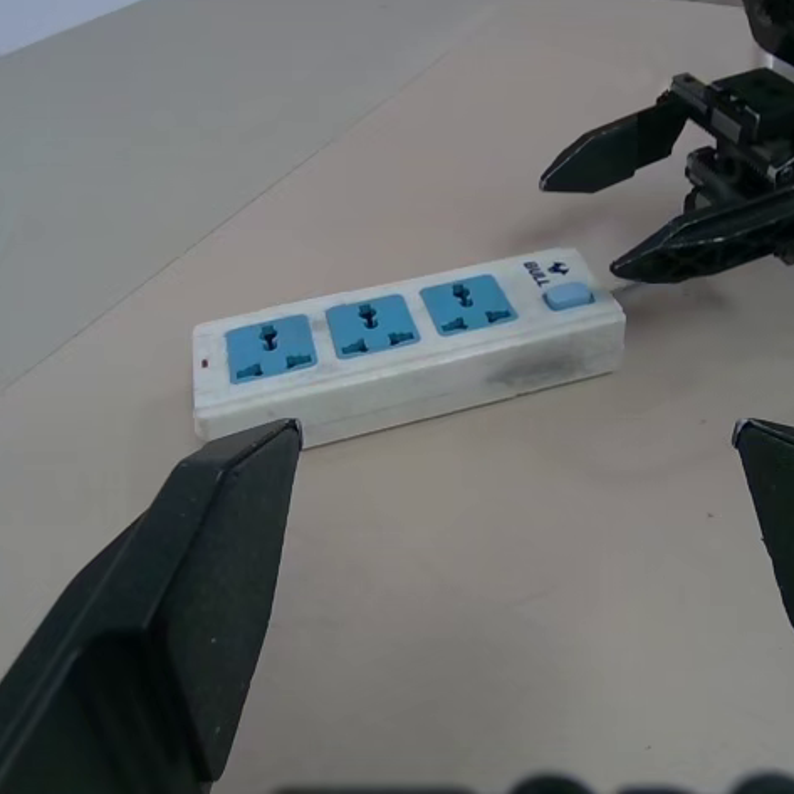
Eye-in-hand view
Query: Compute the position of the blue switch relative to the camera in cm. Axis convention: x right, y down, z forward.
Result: (5.1, -4.1, 27.9)
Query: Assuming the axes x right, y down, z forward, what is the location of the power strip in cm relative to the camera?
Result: (-3.6, -1.2, 26.0)
